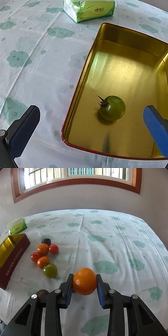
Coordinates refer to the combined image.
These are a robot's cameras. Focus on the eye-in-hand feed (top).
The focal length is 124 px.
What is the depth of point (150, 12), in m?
0.460
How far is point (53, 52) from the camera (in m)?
0.250
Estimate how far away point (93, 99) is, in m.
0.198
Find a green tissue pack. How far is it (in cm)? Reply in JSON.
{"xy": [89, 4], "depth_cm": 29.9}
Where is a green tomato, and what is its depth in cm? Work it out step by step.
Location: (112, 107)
Endpoints: (99, 108), (125, 108)
Size in the image = 125 - 99 = 26 px
True size ≈ 3.7 cm
Depth = focal length × true size / size in the image = 124 × 3.7 / 26 = 17.6 cm
